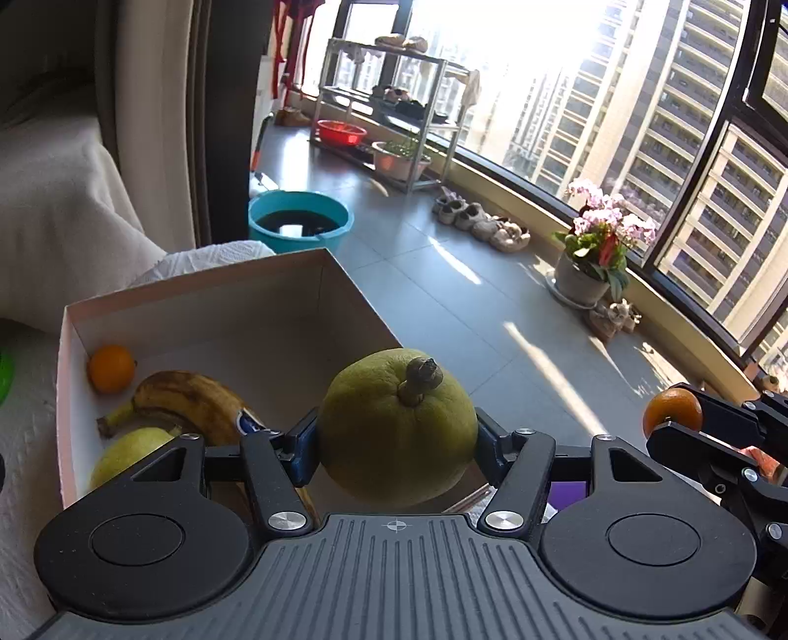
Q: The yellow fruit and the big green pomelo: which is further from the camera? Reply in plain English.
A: Looks like the yellow fruit.
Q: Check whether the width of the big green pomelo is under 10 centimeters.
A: yes
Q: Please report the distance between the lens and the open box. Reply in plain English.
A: Roughly 22.6 centimeters from the viewpoint.
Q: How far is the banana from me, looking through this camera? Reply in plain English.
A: 18.2 centimeters from the camera.
